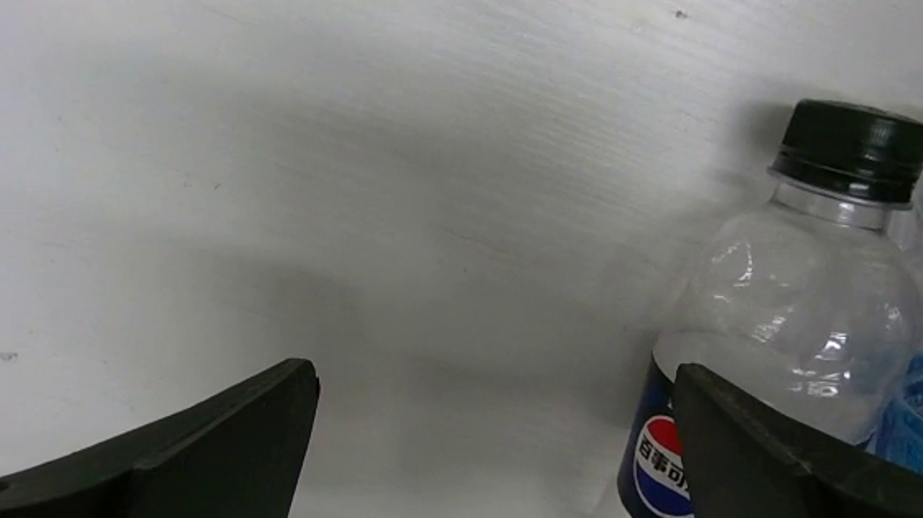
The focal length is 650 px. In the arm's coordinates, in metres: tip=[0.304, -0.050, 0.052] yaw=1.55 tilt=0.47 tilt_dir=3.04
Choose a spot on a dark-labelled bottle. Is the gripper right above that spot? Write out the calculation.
Dark-labelled bottle: at (774, 347)
Spot straight below the gripper: (490, 302)
Gap right in the picture ≈ 0.063 m
Gap up in the picture ≈ 0.009 m, after correcting for the viewing angle (in raw pixels, the point is below the landing spot)
Picture right, in the arm's axes = (cos(yaw), sin(yaw)) = (cos(1.55), sin(1.55)) = (0.021, 1.000)
Picture up, in the arm's axes = (-sin(yaw), cos(yaw)) = (-1.000, 0.021)
Move = gap right * picture right + gap up * picture up = 0.063 * (0.021, 1.000) + 0.009 * (-1.000, 0.021) = (-0.008, 0.063) m
Target = tip + move = (0.304, -0.050) + (-0.008, 0.063) = (0.296, 0.013) m
Distance to move = sqrt((-0.008)^2 + 0.063^2) = 0.064 m
Lined up (within 0.02 m)? 0.064 >= 0.02, so no
